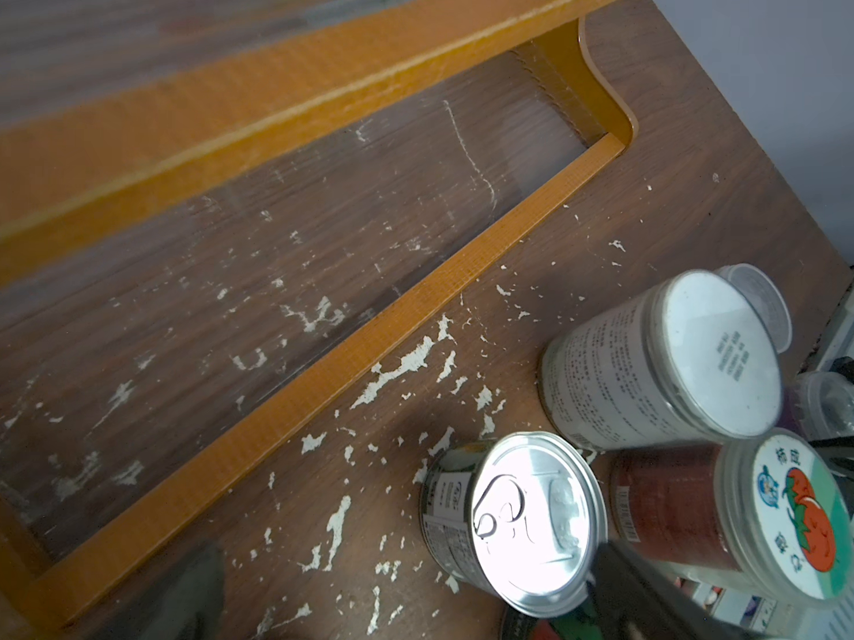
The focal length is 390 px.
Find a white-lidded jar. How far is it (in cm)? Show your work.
Position in the image: (665, 372)
Endpoints: (653, 286), (664, 443)
Apparent span = sqrt((664 - 653)^2 + (443 - 286)^2) = 157 px
True span ≈ 8.1 cm
Depth = focal length * true span / apparent span = 390 * 8.1 / 157 = 20.1 cm
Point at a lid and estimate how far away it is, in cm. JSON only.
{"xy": [538, 510], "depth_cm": 18.3}
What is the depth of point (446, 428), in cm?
24.2
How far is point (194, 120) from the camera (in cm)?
7.2
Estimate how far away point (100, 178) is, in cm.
6.3
